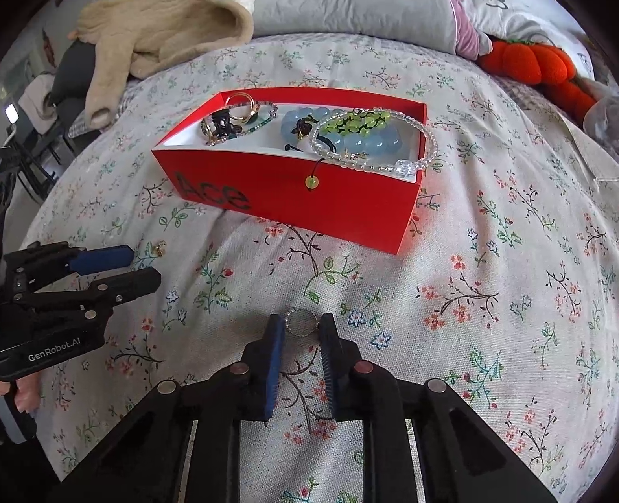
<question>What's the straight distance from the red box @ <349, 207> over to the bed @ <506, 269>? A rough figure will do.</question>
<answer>12 cm</answer>
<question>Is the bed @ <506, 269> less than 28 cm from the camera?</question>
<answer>yes</answer>
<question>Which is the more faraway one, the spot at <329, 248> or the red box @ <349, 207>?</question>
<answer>the spot at <329, 248></answer>
